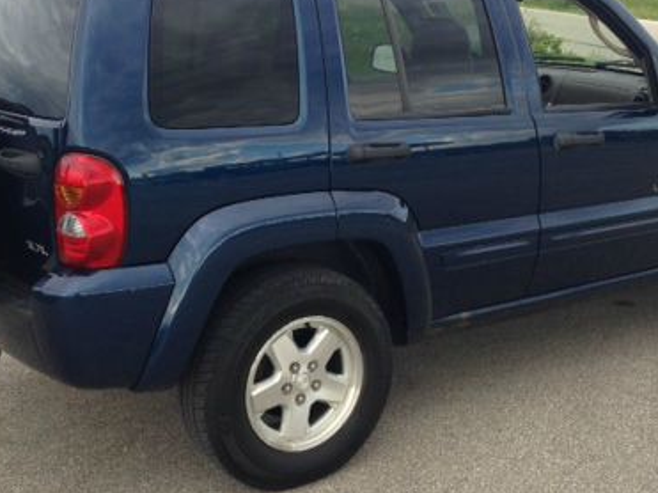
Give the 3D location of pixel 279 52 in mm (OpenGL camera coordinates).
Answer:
(-159, 621, -3193)

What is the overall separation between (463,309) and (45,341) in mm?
1539

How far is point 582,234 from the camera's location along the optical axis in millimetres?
3903

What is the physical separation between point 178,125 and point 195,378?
2.56 feet

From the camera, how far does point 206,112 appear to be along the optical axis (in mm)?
3042

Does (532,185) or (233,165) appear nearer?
(233,165)

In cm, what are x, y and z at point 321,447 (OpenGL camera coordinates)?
(-2, -67, -339)

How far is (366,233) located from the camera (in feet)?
10.8

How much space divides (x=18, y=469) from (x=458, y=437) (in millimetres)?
1553

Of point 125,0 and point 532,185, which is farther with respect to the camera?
point 532,185

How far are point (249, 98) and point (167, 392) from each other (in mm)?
1545

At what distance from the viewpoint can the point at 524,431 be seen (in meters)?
3.72

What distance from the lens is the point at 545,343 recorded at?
461cm

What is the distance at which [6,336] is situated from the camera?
318 cm

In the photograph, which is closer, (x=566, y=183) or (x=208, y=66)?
(x=208, y=66)

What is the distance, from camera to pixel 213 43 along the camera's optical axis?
3.08 meters

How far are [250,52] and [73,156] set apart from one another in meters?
0.66

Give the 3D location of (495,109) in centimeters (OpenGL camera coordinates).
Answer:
(61, 50, -364)

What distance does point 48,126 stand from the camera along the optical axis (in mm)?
2916

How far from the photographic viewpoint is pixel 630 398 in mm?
3992

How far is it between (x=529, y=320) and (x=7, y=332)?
8.68ft
